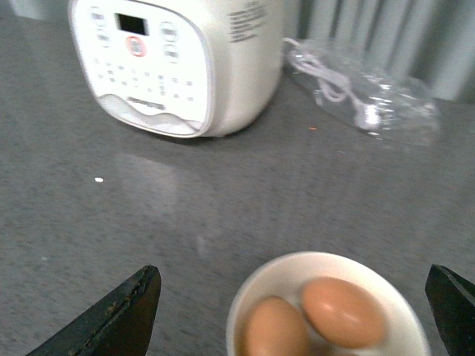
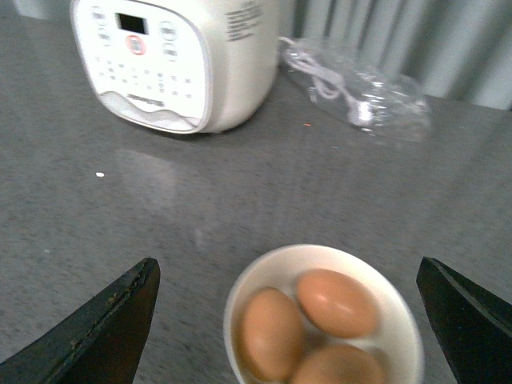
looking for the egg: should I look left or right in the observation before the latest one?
Right
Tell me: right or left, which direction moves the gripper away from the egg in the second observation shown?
Left
